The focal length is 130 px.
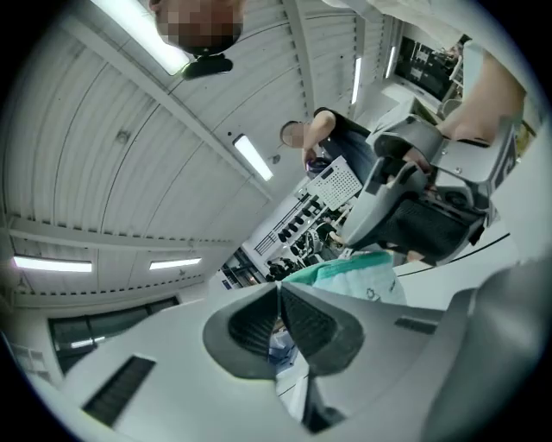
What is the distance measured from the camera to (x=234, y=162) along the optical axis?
6.089 ft

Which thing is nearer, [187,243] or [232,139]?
[232,139]

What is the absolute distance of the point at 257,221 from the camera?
4.333 m

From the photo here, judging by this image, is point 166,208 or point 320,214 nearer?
point 166,208

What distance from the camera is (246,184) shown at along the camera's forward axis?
2724mm

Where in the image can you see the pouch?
[363, 271]

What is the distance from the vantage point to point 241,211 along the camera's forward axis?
10.873 feet

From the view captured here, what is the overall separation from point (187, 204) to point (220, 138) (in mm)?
1206

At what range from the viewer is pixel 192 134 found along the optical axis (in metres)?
1.264

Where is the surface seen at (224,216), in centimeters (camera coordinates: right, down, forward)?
(-124.7, -11.4, 296.5)

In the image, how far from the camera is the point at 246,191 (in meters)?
2.887

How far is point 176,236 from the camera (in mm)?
2221

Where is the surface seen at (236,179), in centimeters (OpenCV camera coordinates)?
(-78.8, -82.1, 241.2)

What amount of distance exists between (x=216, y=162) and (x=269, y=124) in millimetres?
1116

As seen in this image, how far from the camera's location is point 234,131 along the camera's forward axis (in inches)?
64.55

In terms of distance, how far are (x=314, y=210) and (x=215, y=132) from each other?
8.723ft

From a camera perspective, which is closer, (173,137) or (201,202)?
(173,137)

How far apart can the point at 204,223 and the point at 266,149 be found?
2.016m
